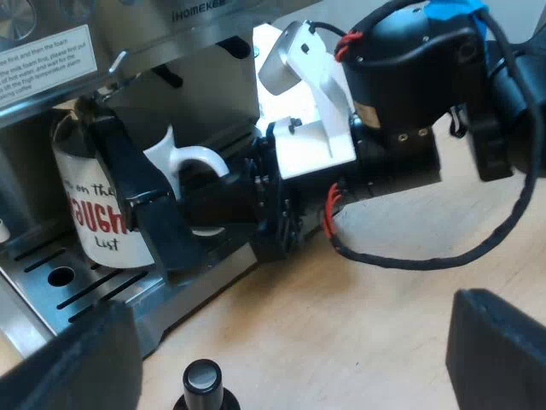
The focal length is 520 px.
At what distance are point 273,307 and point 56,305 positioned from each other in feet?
0.570

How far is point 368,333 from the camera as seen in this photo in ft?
1.443

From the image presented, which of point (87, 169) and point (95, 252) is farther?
point (95, 252)

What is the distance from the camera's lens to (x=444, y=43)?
0.874 feet

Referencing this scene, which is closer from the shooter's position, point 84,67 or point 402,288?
point 84,67

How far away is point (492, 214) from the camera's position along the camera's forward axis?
55.8 centimetres

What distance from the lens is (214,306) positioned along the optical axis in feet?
1.472

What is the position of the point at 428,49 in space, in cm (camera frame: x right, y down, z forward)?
(7.6, -8.7, 26.7)

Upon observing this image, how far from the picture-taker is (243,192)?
33.6 cm

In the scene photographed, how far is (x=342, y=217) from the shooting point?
54.0cm

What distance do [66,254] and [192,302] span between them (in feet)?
0.340

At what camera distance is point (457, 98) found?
28.8cm

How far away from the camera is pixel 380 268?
19.37 inches

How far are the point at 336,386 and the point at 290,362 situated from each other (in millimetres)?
40

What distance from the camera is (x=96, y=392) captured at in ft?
0.315

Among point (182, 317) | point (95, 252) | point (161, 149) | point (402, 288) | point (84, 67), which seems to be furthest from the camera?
point (402, 288)

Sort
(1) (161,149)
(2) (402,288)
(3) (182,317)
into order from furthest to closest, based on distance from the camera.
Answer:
(2) (402,288) → (3) (182,317) → (1) (161,149)

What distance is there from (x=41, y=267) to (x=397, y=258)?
1.032ft

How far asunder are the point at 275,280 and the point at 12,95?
11.43 inches

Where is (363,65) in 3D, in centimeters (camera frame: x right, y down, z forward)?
(4.5, -8.2, 28.1)

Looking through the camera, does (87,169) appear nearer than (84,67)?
No

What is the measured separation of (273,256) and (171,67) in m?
0.173

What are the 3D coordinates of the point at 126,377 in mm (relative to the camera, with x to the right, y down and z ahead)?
(-33, 34, 111)
